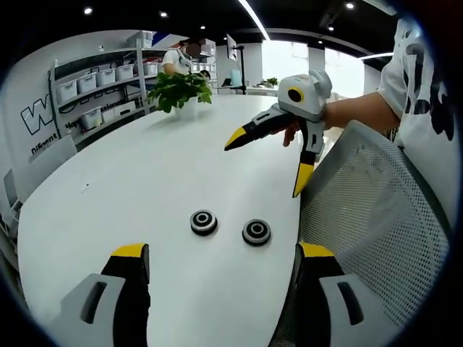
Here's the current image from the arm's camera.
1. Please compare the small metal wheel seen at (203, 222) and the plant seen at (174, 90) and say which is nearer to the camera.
the small metal wheel
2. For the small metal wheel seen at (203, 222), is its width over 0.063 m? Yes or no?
no
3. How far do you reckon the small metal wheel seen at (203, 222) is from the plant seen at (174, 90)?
73.5 cm
